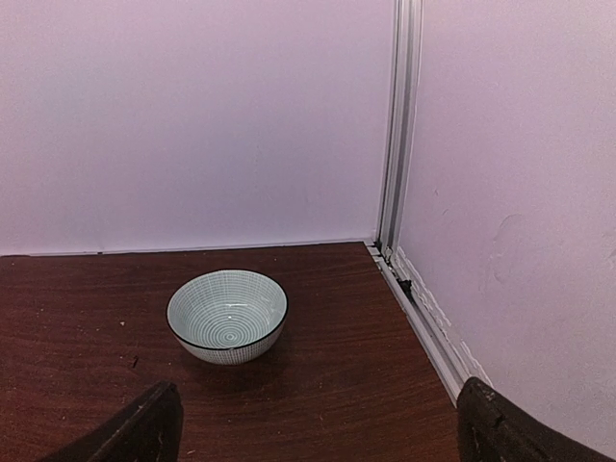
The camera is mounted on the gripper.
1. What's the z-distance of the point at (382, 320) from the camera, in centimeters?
35.3 centimetres or so.
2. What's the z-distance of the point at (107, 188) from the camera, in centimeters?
43.5 centimetres or so.
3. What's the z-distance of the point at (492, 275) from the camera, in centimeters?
29.9 centimetres or so.
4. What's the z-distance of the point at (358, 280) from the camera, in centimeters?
42.2 centimetres or so.
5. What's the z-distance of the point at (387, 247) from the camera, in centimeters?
53.0 centimetres or so.
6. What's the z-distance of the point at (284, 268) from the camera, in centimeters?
44.3 centimetres or so.
